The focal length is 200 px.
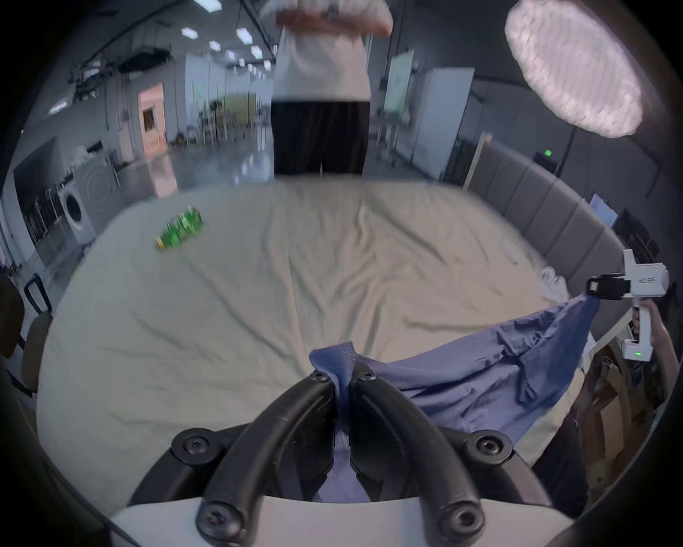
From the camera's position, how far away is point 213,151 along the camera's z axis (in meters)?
3.261

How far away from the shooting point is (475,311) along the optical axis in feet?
1.416

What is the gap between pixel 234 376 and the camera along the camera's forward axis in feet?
0.896

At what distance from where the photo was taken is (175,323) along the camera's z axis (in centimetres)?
31.1

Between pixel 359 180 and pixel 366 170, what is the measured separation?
80.48 inches

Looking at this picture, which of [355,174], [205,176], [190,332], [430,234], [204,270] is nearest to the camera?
[190,332]

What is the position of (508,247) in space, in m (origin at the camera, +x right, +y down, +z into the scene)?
(0.733, -0.117, 0.689)

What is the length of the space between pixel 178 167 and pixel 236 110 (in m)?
2.756

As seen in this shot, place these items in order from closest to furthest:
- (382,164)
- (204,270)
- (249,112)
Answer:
(204,270)
(382,164)
(249,112)

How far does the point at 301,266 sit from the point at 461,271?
0.452m

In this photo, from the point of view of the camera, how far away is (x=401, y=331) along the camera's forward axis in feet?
1.233

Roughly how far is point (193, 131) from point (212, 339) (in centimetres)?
658.8

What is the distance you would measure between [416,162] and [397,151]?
876 millimetres

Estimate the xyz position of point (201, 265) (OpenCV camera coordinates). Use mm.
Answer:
(-349, -23, 426)

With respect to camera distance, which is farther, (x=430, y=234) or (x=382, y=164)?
(x=382, y=164)

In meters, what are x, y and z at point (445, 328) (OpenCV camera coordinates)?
(0.223, 0.117, 0.389)

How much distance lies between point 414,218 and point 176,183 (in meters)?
3.248

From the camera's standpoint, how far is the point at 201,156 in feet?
9.946

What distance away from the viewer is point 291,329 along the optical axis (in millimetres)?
350

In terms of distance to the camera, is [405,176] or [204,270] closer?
[204,270]

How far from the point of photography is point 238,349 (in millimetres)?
307

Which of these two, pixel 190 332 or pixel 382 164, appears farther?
pixel 382 164

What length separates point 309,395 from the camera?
7.2cm
